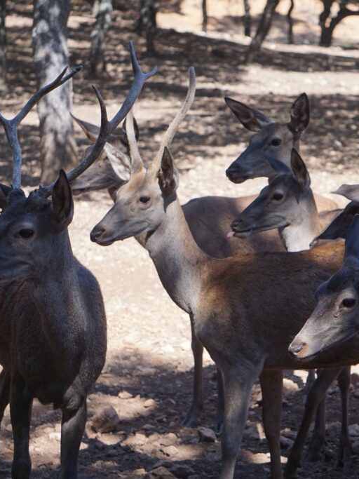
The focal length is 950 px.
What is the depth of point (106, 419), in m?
7.523
